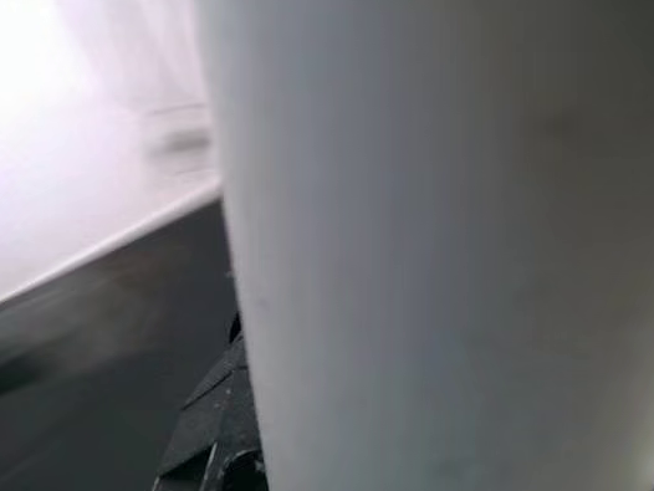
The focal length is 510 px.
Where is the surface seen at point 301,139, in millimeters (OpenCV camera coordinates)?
(-2, -10, 48)

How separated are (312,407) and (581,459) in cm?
3.3

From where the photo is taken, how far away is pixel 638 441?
60 mm

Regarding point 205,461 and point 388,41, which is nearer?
point 388,41

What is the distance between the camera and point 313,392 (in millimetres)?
61

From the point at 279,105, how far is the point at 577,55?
0.087 feet

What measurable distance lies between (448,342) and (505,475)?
22 mm

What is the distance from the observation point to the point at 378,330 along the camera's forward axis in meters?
0.05

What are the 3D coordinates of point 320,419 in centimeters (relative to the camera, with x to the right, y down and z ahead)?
(-0.1, 2.1, 6.2)

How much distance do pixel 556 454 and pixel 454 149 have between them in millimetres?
40

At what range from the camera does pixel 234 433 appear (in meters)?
0.07

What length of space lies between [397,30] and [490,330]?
3.0 cm

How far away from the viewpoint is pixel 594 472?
0.06 meters

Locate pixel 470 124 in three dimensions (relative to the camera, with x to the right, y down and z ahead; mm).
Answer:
(12, -10, 42)

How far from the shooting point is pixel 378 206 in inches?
1.85

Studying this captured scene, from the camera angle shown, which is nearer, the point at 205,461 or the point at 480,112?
the point at 480,112

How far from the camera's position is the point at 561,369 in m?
0.05

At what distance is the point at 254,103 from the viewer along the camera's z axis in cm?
5.0

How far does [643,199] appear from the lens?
0.141 ft
